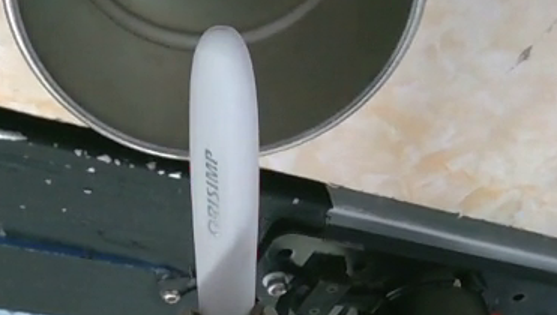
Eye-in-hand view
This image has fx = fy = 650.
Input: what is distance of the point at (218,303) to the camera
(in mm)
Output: 135 millimetres
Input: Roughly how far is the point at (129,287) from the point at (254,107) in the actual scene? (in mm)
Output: 212 millimetres
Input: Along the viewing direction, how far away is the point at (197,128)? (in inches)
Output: 5.2 inches
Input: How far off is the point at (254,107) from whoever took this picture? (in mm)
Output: 129 millimetres
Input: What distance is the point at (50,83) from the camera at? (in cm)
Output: 12.9 centimetres
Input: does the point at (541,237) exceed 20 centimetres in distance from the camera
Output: yes
